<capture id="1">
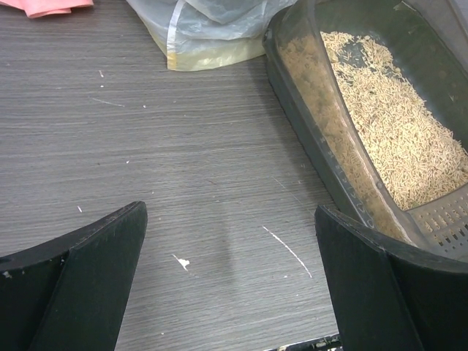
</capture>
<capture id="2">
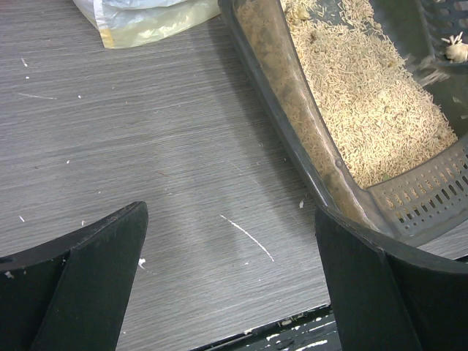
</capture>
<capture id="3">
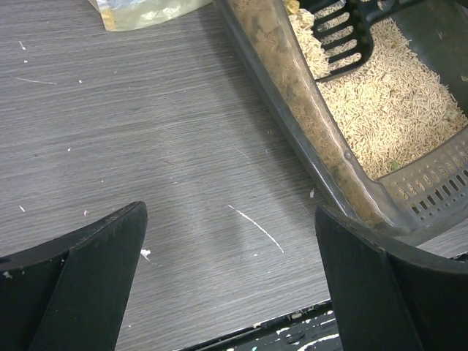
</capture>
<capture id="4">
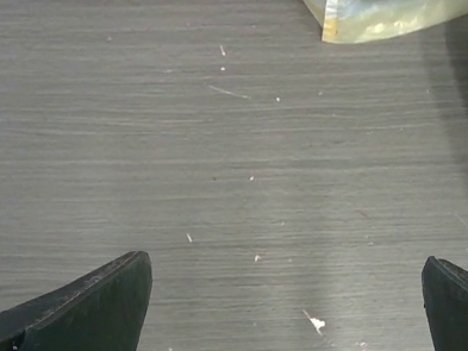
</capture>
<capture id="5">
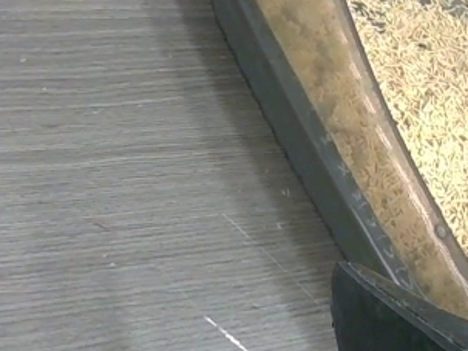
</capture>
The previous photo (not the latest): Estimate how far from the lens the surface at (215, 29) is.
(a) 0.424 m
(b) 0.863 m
a
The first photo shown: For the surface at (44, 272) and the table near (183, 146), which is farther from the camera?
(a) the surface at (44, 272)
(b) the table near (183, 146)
b
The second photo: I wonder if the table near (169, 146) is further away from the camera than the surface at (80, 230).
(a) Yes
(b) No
a
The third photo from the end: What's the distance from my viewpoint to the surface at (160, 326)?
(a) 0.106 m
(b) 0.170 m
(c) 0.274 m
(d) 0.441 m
c
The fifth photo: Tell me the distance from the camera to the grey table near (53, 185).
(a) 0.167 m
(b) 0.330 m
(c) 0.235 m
b
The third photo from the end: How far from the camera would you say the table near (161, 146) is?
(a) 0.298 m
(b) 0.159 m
a
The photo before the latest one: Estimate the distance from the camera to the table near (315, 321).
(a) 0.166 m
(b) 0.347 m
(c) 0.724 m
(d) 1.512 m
b
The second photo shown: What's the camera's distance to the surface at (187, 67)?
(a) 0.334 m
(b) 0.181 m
a
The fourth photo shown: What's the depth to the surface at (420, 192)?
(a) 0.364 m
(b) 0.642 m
a
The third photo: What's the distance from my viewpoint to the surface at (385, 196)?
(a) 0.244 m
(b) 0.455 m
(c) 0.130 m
a
